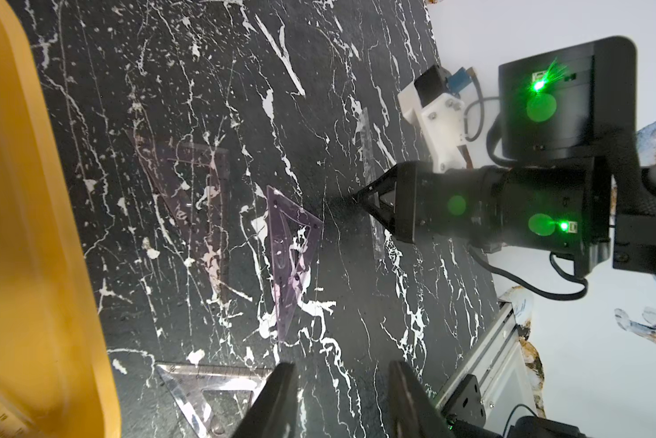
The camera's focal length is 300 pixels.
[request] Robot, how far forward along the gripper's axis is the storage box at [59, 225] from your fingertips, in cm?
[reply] About 4.5 cm
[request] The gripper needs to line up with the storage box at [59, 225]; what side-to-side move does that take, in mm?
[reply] 119 mm left
